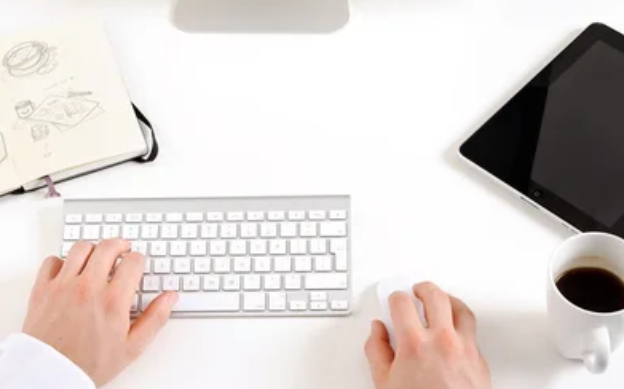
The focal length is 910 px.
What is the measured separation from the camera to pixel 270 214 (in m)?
0.86

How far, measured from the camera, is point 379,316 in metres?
0.82

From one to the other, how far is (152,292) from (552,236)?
1.21 feet

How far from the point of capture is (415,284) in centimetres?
81

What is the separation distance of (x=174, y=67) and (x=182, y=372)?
1.13ft

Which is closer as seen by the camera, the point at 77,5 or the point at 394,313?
the point at 394,313

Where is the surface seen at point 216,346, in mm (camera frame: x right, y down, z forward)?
(-83, 132, 798)

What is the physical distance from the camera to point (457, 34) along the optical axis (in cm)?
99

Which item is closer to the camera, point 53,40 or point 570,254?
point 570,254

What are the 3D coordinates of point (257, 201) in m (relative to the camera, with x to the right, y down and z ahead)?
(-0.05, 0.01, 0.86)

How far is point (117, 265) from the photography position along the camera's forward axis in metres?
0.83

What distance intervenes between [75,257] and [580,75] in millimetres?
530

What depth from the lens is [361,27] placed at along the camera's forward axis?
39.5 inches

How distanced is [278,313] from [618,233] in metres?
0.31

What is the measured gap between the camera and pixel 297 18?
1004 millimetres

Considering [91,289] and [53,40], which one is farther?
[53,40]

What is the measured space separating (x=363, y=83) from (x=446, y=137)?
11 cm

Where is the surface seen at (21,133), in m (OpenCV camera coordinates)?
(-0.29, -0.06, 0.90)

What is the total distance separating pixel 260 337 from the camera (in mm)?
803

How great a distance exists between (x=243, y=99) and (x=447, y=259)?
27 centimetres

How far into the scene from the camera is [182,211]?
86 centimetres
